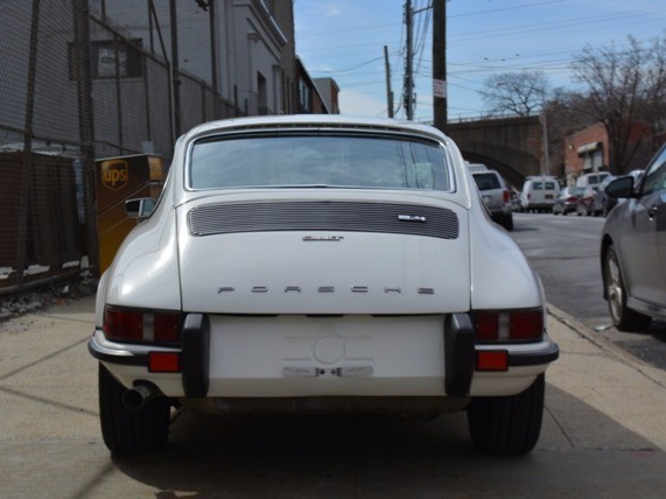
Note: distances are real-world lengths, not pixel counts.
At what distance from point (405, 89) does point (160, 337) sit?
122 feet

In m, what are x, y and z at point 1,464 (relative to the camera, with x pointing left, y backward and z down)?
(1.70, -4.01, 1.10)

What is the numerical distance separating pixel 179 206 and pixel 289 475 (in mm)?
1425

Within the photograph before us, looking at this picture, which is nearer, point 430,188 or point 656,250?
point 430,188

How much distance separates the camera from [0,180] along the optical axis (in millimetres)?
8450

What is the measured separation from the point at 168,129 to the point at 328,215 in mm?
13086

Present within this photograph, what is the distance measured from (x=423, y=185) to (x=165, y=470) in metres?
1.95

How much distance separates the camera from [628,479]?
3.82 meters

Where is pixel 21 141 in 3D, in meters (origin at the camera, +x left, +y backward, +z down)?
(3.58, -8.98, -1.24)

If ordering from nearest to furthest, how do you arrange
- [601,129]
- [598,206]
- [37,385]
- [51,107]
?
1. [37,385]
2. [51,107]
3. [598,206]
4. [601,129]

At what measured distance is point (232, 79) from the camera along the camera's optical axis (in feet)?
83.5

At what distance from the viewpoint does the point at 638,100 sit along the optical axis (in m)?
48.2

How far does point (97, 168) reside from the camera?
33.3ft

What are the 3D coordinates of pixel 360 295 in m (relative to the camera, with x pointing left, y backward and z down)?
(-0.11, -3.22, 0.19)

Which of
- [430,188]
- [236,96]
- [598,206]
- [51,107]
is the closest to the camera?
[430,188]

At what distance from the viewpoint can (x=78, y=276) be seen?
10313 mm

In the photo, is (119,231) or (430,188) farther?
(119,231)

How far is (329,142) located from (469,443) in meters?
1.83

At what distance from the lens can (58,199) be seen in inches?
396

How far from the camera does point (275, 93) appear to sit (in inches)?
1276

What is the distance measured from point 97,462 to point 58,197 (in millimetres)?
6701

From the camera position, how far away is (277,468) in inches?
157

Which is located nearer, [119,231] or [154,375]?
[154,375]
